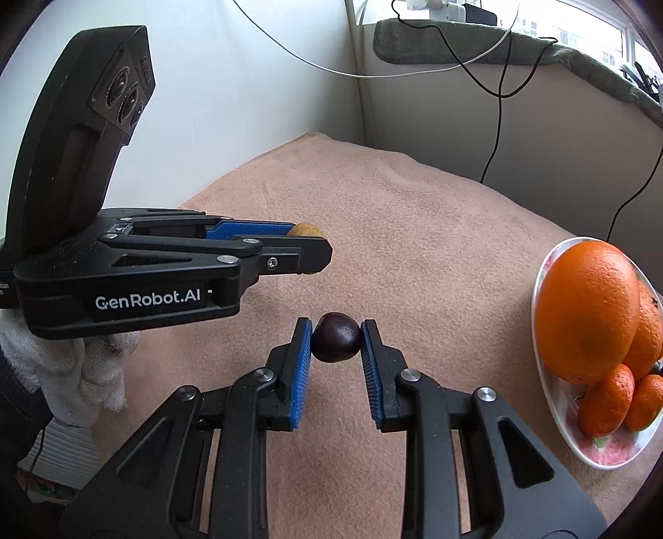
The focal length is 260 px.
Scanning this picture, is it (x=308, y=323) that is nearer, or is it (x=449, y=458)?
(x=449, y=458)

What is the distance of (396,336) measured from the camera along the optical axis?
0.497 ft

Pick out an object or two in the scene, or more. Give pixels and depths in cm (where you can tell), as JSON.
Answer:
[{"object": "brown fruit", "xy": [304, 229], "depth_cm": 14.5}, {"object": "white glove", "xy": [66, 373]}, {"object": "plate", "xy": [544, 373]}, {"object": "dark fruit", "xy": [335, 343], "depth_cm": 10.8}]

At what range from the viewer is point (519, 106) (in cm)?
22.8

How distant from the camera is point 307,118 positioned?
1.225ft

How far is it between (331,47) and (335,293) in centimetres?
41.3

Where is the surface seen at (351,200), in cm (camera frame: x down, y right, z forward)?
(-6.0, 1.8, 24.6)

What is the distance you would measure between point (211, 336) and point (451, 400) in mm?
162

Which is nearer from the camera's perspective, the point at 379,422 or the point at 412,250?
the point at 379,422

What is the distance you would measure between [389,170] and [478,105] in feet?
0.636

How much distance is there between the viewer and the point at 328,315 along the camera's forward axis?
118 millimetres

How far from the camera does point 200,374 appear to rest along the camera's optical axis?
14.7 cm

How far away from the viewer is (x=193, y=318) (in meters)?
0.068

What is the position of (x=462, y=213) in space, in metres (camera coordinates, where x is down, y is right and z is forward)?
(-0.044, 0.118, 0.210)

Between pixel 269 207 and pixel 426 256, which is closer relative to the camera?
pixel 426 256

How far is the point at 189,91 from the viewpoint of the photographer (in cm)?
22.0

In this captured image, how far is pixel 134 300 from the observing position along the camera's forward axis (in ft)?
0.173

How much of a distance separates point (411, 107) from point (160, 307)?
0.452 metres
